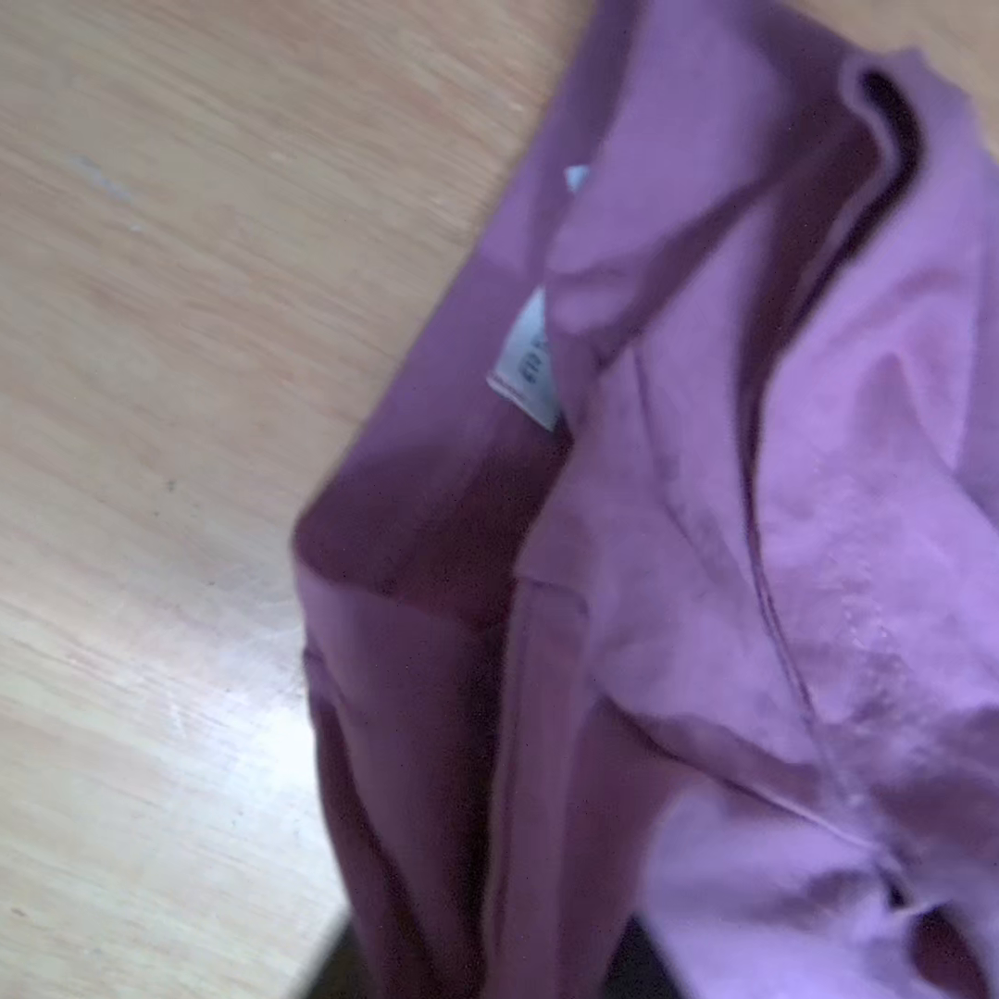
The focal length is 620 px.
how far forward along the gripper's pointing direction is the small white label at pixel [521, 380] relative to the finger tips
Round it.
0.07 m
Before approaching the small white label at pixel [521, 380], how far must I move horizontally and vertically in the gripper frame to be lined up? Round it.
0.01 m right and 0.06 m up
